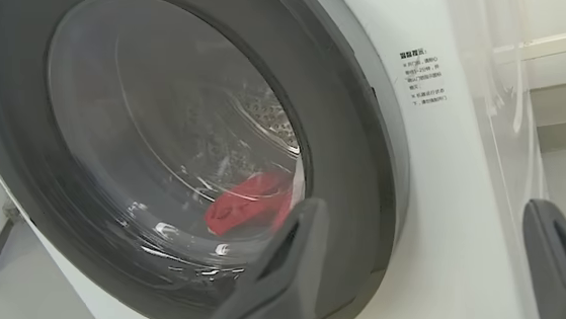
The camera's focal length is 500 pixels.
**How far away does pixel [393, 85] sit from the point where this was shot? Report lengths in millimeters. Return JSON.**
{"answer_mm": 399}

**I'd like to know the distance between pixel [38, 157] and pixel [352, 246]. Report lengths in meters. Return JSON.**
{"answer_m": 0.378}

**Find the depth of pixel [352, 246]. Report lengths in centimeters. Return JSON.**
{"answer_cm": 43.9}

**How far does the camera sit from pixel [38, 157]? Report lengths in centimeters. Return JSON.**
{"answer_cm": 62.1}

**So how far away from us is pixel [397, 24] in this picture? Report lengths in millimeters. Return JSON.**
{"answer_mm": 374}

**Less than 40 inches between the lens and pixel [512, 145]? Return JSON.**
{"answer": true}

